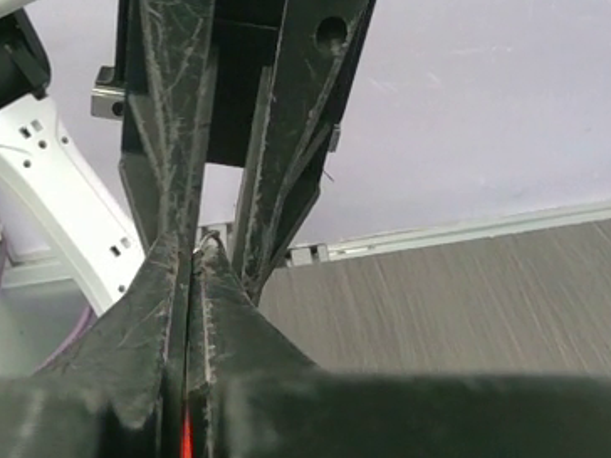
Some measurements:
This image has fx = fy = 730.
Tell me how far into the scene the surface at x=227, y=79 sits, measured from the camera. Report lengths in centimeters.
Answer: The surface at x=227, y=79 sits about 19.4cm away.
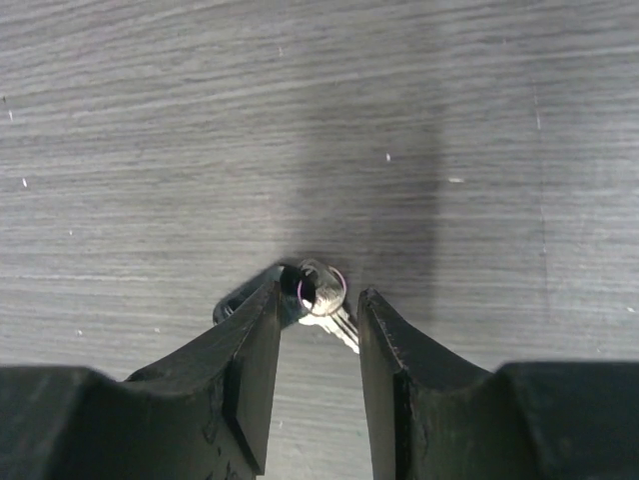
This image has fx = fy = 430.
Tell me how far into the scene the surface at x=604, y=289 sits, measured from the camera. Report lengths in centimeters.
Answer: The surface at x=604, y=289 sits about 12.5cm away.
